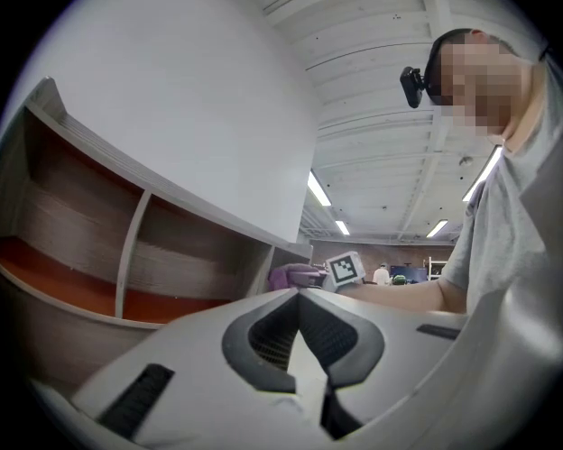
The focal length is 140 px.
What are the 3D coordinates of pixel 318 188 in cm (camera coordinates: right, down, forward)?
(60.4, -58.7, 211.1)

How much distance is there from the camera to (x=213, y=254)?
0.368 m

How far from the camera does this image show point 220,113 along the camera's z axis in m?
0.355

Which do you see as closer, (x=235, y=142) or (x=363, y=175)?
(x=235, y=142)

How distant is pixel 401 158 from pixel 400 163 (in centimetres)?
12.5

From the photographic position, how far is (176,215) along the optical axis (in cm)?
29.1

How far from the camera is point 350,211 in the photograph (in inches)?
138.21

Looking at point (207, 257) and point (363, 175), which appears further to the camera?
point (363, 175)

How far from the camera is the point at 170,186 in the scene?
252mm

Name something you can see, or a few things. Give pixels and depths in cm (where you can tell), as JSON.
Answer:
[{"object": "cloth", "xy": [288, 277], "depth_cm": 35.9}, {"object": "shelf", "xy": [128, 248]}]

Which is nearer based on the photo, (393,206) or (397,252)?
(393,206)

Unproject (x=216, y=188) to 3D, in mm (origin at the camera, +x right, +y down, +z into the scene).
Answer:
(-195, -111, 383)

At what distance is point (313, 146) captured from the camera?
0.937 meters

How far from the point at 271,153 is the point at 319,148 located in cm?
163.3

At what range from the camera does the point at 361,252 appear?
16.680 feet

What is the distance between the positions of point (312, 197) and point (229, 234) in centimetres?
315.8

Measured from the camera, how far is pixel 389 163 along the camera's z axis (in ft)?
5.385

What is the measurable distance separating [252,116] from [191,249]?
53.3cm
